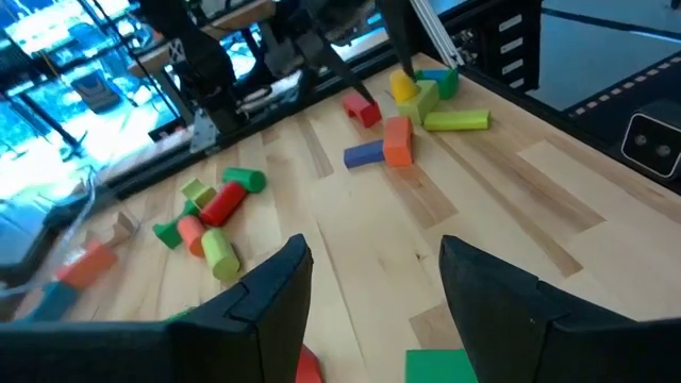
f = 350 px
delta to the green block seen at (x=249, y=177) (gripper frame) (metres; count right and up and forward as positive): -0.14, -0.08, 0.34
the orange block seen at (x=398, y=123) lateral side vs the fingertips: right
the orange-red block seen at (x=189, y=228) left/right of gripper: left
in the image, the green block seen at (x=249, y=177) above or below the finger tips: above
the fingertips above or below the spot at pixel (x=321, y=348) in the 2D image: above
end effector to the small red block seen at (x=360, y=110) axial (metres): 0.39
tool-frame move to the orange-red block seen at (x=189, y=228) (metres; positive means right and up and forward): -0.20, -0.13, 0.28
